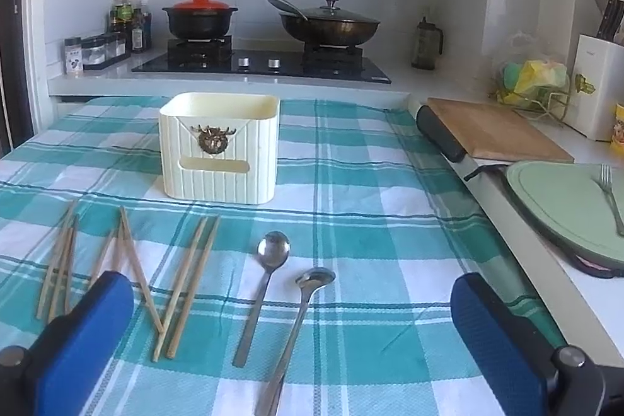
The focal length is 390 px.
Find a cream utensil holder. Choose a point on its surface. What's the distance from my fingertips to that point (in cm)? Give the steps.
Where the fingertips would meet: pixel (293, 265), depth ≈ 12.9 cm
Cream utensil holder: pixel (217, 139), depth ≈ 49.7 cm
Forward = object depth - fingertip depth = 49.7 - 12.9 = 36.8 cm
Right of the fingertips ≈ -9.5 cm
Down from the fingertips ≈ -6.2 cm
Distance = √(forward² + right² + down²) = √(36.8² + (-9.5)² + (-6.2)²) = 38.5 cm
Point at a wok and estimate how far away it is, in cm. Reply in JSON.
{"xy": [329, 25], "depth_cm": 107.3}
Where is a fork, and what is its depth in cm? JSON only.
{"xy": [606, 167], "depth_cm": 48.0}
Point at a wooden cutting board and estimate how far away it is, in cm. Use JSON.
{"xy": [490, 130], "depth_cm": 65.2}
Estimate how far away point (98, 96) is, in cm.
98.9
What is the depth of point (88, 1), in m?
1.14
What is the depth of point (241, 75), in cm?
102.6
